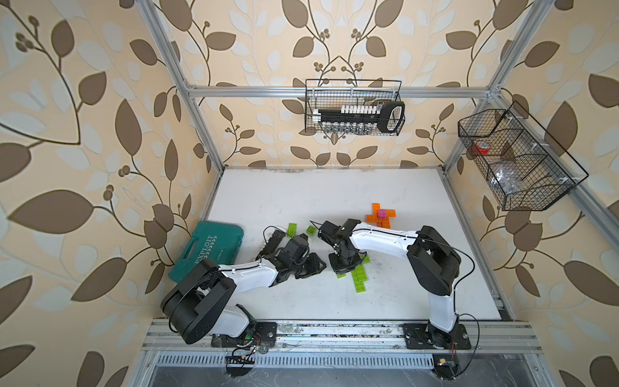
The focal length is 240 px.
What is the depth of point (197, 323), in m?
0.42
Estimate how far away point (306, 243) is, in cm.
72.6
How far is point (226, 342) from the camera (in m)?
0.74
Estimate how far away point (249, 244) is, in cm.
96.7
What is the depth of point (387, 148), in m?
1.17
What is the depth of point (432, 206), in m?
1.08
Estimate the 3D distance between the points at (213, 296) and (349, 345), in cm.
50.6
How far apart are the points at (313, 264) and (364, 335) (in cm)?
27.7
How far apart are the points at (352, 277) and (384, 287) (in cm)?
11.7
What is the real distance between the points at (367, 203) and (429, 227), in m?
0.56
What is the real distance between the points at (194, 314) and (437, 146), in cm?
117.4
